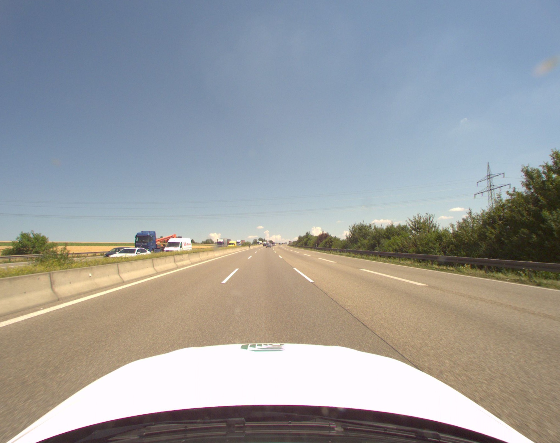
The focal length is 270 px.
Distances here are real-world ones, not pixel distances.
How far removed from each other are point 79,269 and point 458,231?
22522mm

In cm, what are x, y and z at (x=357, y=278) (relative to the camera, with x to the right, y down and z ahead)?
(331, 246, 1180)

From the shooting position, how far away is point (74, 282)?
7.77m

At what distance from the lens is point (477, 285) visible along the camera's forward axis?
390 inches

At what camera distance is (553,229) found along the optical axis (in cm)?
1377

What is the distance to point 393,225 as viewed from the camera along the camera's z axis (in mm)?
32910

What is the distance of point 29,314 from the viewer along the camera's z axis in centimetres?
555

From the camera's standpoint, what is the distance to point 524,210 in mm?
15367

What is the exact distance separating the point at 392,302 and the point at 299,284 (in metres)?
3.71

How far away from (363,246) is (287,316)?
34.1 meters

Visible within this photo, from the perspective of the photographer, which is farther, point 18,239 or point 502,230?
point 18,239

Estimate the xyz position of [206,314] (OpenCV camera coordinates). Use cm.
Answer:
(-162, 201, 564)

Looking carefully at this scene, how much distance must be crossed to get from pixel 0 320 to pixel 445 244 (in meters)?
23.5

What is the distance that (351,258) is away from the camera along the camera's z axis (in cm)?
2709

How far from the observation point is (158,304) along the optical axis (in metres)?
6.58

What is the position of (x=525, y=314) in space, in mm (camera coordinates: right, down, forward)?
(5077, 1933, 5901)

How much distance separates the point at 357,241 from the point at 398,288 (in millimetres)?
33393

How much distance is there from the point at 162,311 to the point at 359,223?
4209cm

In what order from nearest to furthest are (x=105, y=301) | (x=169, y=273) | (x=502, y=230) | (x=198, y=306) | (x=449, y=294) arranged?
(x=198, y=306) → (x=105, y=301) → (x=449, y=294) → (x=169, y=273) → (x=502, y=230)

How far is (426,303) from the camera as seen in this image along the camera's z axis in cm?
693

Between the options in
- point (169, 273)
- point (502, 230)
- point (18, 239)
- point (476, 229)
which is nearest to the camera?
point (169, 273)

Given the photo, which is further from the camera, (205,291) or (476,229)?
(476,229)

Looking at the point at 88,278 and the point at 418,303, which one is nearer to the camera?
the point at 418,303
